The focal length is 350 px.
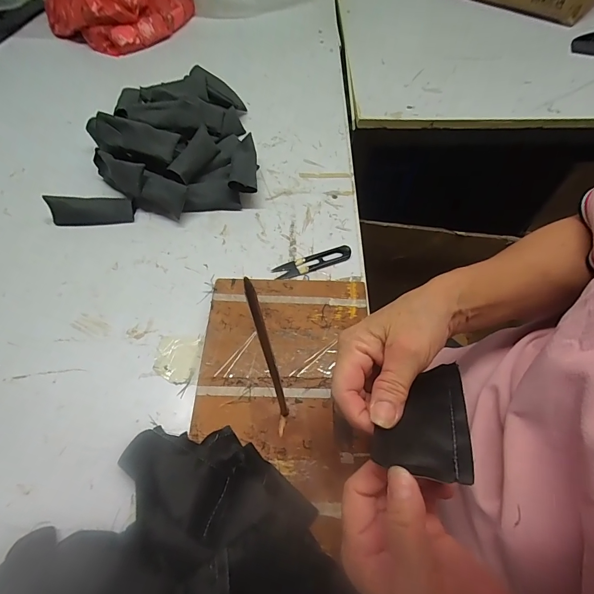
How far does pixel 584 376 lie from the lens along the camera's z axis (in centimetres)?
21.1

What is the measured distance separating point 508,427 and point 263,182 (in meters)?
0.43

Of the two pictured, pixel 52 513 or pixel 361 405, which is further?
pixel 52 513

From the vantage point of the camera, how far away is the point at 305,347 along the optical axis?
1.233 ft

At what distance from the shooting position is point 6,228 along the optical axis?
0.48m

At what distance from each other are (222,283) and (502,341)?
1.007 ft

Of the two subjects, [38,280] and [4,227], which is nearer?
[38,280]

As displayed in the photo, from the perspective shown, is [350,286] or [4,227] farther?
[4,227]

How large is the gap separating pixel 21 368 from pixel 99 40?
68.8 cm

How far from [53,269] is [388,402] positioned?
43.9cm

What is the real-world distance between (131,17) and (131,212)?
508mm

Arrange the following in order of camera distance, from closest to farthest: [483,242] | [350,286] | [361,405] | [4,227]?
1. [361,405]
2. [350,286]
3. [4,227]
4. [483,242]

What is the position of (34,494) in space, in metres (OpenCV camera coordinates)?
(-0.234, 0.176, 0.313)

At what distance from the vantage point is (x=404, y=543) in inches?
6.48

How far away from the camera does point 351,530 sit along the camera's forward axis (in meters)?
0.20

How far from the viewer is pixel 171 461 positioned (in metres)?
0.31

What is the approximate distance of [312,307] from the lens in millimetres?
401

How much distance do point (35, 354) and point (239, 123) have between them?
17.29 inches

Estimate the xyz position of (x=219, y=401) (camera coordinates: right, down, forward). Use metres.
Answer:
(-0.076, 0.103, 0.345)

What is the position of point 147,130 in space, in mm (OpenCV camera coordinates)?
(-198, -221, 466)

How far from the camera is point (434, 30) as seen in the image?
0.80m

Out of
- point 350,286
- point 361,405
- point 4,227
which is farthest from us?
point 4,227

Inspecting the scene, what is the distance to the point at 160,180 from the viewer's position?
470 mm
